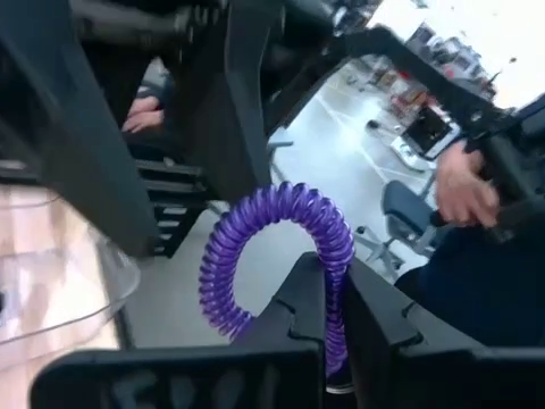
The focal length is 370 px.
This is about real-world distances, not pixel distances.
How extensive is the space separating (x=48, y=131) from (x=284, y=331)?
7.5 centimetres

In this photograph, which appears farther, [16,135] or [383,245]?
[383,245]

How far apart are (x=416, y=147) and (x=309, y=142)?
1.634 meters

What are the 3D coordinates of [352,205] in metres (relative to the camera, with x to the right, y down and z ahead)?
(0.664, 0.005, 2.997)

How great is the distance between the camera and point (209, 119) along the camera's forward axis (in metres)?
0.137

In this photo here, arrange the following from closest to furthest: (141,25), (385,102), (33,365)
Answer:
(141,25) → (33,365) → (385,102)

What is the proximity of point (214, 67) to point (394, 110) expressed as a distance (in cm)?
509.1

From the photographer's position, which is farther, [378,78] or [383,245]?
[378,78]

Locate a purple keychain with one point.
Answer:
(266, 267)

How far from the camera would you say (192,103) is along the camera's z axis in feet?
0.475

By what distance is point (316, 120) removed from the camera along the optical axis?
3902mm

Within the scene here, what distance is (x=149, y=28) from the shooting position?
0.129 meters

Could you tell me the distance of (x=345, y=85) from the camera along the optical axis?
5.108 m

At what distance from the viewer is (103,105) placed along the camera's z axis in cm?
9.4

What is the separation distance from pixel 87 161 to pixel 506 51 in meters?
4.934

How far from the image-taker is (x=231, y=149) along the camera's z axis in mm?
129

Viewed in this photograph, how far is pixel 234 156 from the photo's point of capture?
128 millimetres

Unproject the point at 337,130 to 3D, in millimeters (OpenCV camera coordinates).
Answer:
(734, -830, 4072)
